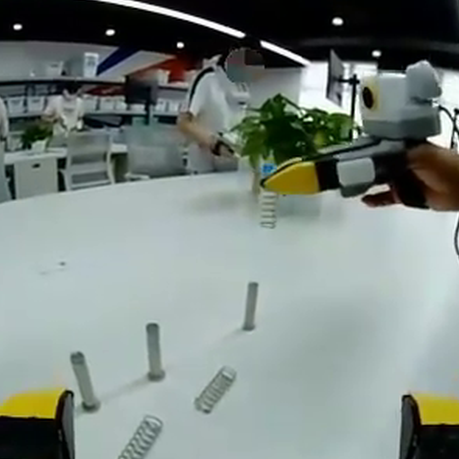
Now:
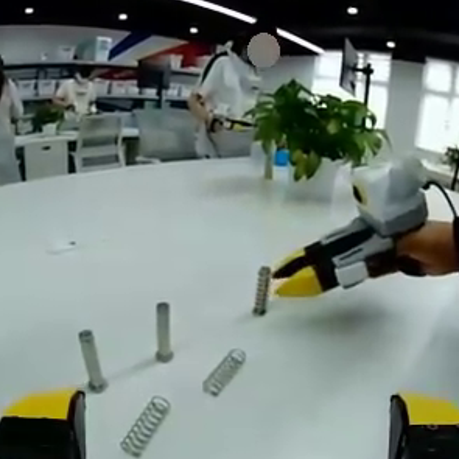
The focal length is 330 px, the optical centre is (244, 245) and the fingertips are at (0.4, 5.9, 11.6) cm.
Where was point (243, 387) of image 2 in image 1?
[236, 404]
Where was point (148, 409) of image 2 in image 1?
[141, 428]
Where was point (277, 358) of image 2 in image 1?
[269, 374]
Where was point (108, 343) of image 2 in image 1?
[99, 363]
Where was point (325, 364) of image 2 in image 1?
[319, 379]
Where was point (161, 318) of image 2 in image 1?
[151, 338]
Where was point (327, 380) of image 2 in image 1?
[321, 395]
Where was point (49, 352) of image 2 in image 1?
[41, 368]
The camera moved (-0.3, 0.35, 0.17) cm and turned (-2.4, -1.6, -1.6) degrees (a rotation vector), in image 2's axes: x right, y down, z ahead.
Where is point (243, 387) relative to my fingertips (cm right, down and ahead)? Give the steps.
Same point in image 1: (236, 404)
Lens distortion: too large to triangulate
Depth ~ 26.7 cm
Right of the camera ~ 0.0 cm
Down from the camera ~ 12.2 cm
Offset = (right, down, depth) - fingertips = (0.0, 12.2, 26.7) - (0.4, 5.9, 11.6) = (-0.4, 6.3, 15.1) cm
Between the fingers? no
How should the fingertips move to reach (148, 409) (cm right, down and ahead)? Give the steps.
Same point in image 1: (141, 428)
Lens distortion: too large to triangulate
Depth ~ 22.5 cm
Right of the camera ~ -7.4 cm
Down from the camera ~ 12.7 cm
Offset = (right, down, depth) - fingertips = (-7.4, 12.7, 22.5) - (0.4, 5.9, 11.6) = (-7.8, 6.8, 10.9) cm
Between the fingers? no
